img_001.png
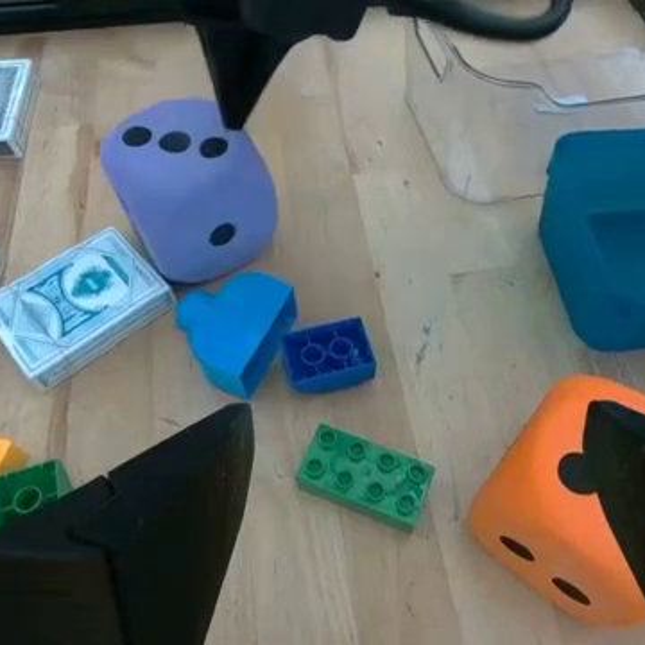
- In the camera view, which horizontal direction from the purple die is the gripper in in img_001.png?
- right
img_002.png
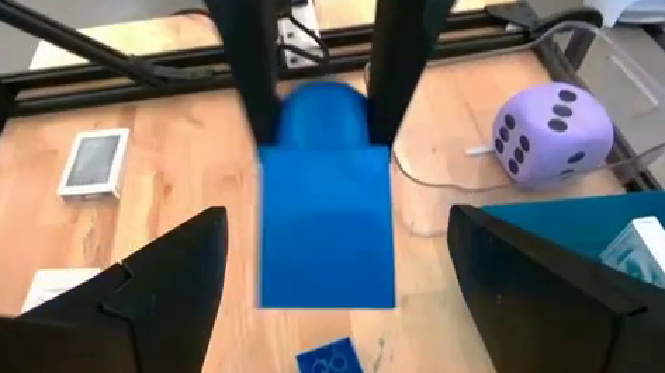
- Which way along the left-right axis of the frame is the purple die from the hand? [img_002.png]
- right
